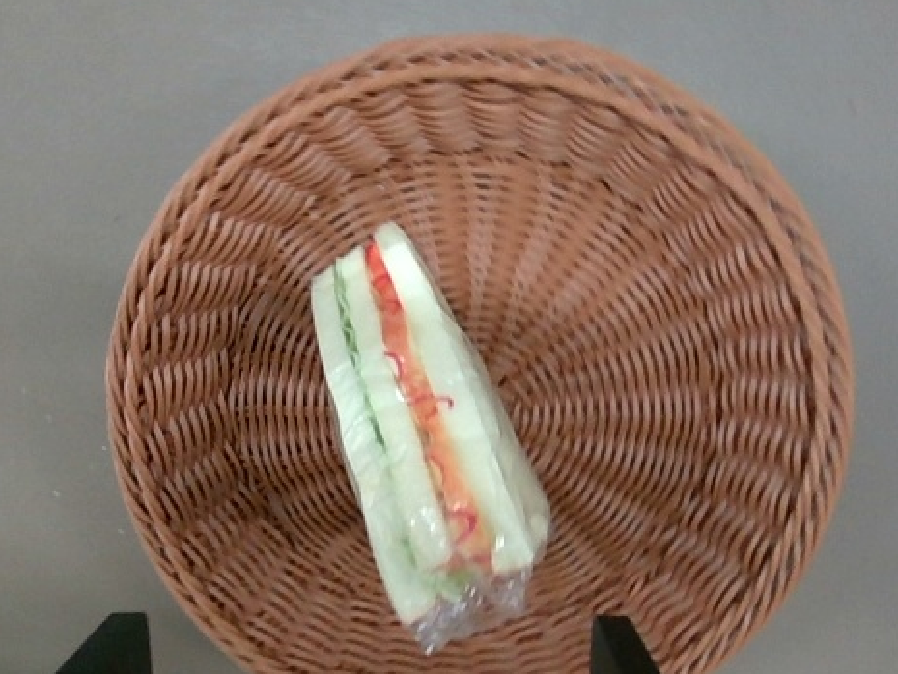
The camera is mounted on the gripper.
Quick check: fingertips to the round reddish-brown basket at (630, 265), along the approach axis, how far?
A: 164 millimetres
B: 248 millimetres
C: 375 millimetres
A
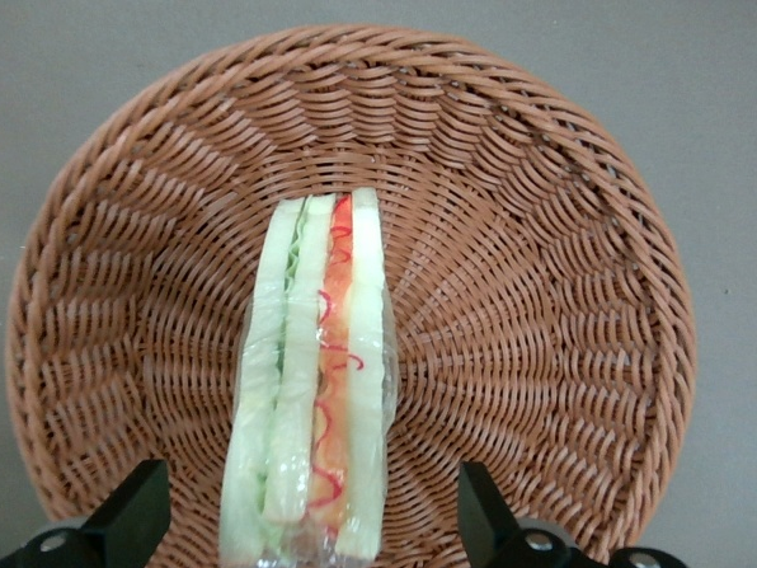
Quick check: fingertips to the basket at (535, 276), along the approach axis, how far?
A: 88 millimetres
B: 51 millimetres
A
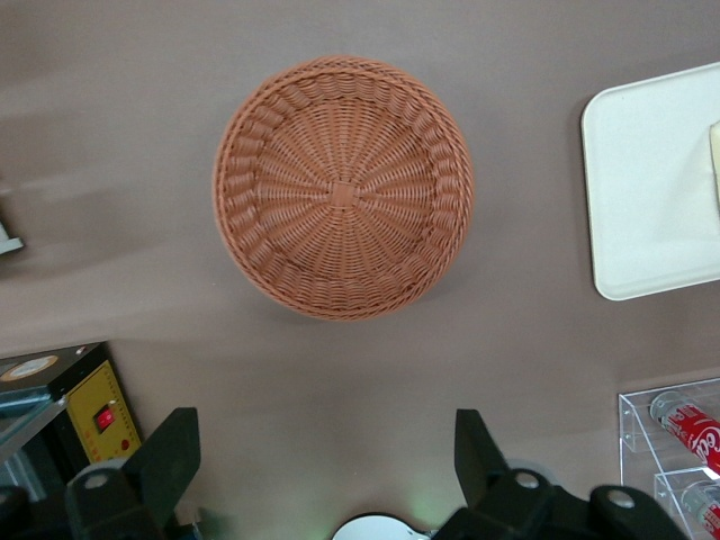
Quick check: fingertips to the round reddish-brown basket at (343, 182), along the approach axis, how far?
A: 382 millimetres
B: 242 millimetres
A
